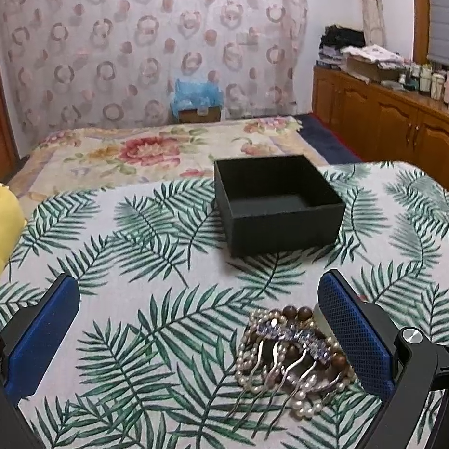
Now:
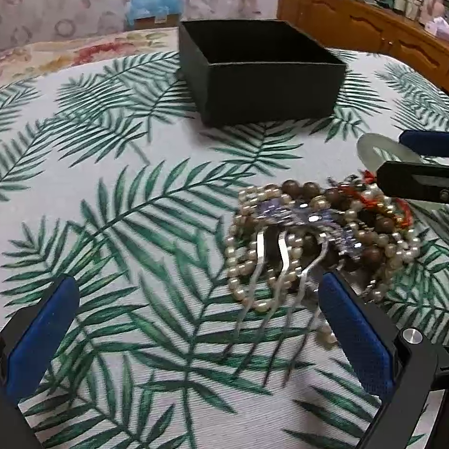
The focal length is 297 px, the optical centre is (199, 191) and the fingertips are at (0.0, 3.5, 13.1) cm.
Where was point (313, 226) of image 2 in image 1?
[296, 340]
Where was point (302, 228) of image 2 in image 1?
[288, 342]
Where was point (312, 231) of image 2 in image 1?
[295, 344]
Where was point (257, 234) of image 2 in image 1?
[258, 344]
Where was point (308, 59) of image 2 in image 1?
[314, 202]
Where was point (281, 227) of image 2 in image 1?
[274, 340]
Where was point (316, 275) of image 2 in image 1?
[296, 371]
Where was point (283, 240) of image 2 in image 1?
[275, 348]
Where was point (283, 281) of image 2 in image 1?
[271, 374]
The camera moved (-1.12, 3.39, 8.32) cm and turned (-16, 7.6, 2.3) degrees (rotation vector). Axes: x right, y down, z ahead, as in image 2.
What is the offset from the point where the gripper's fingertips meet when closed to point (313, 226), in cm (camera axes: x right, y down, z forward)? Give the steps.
In image 1: (296, 340)
Lens distortion: too large to triangulate
Estimated depth: about 14.5 cm
Right of the camera: about 5.9 cm
Down from the camera: about 1.8 cm
Offset = (right, down, depth) - fingertips = (5.9, 1.8, 14.5) - (0.0, 3.5, 13.1) = (5.9, -1.7, 1.4) cm
If I closed now, would that point be between the fingertips? no
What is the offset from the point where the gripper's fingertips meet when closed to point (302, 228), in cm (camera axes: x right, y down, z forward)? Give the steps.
In image 1: (288, 342)
Lens distortion: too large to triangulate
Estimated depth: about 14.5 cm
Right of the camera: about 5.3 cm
Down from the camera: about 1.9 cm
Offset = (right, down, depth) - fingertips = (5.3, 1.9, 14.5) - (0.0, 3.5, 13.1) = (5.3, -1.6, 1.4) cm
If I closed now, would that point be between the fingertips? no
